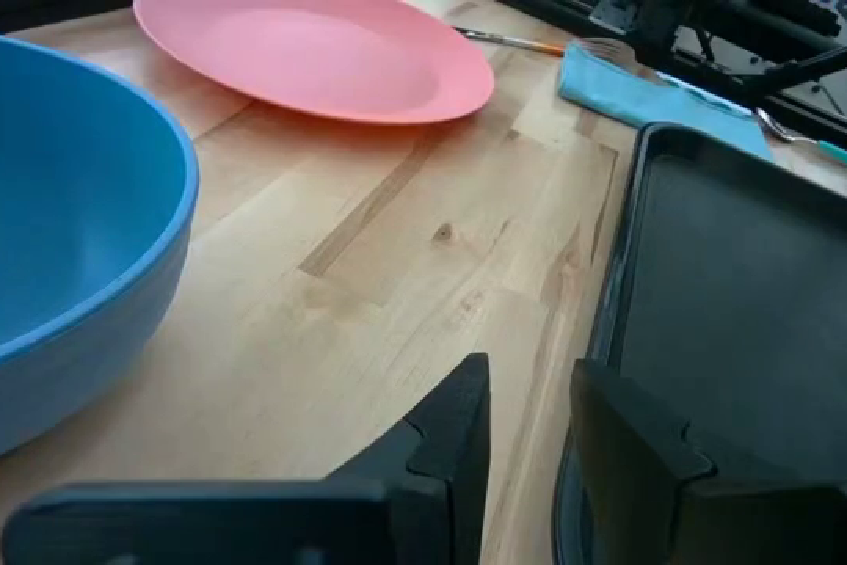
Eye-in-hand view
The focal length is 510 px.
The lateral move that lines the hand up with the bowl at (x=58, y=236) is 16.9 centimeters to the left.
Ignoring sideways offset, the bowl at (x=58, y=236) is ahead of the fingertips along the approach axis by 8.4 centimeters.
